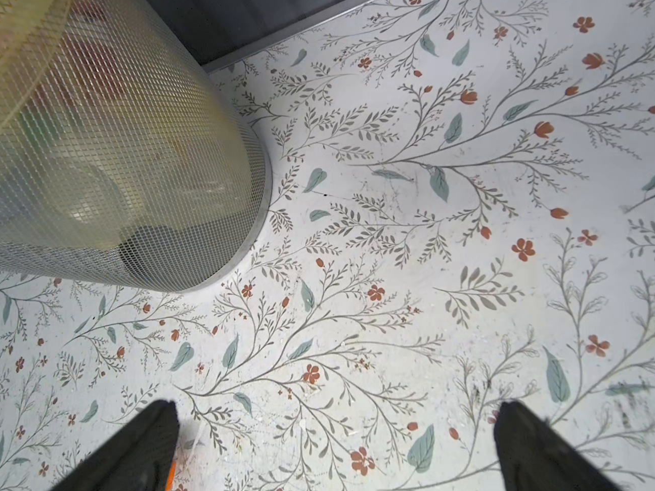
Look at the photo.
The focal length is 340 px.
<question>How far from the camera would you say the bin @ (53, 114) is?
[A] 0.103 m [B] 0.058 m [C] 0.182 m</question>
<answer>[C]</answer>
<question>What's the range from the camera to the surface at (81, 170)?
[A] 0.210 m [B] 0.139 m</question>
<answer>[A]</answer>
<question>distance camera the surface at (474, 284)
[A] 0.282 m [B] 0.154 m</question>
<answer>[A]</answer>
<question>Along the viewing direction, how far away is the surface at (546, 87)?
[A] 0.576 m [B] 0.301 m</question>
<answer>[B]</answer>
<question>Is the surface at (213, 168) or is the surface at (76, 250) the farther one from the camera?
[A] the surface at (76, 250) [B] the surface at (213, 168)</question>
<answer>[B]</answer>
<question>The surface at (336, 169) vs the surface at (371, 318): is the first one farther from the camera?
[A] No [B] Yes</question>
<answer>[B]</answer>
